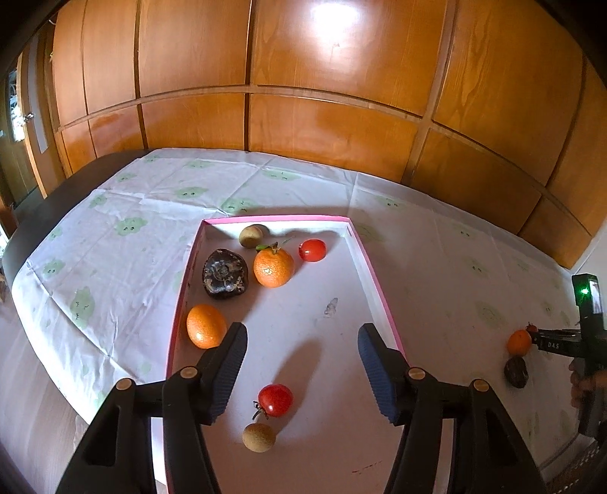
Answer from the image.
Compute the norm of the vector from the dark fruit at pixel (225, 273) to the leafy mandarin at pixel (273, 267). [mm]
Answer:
48
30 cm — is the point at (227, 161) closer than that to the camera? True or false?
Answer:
False
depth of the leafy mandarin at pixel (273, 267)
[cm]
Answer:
22.6
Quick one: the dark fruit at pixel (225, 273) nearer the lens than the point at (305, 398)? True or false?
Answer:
False
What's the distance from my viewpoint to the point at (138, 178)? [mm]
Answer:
406
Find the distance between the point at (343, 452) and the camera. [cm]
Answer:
13.9
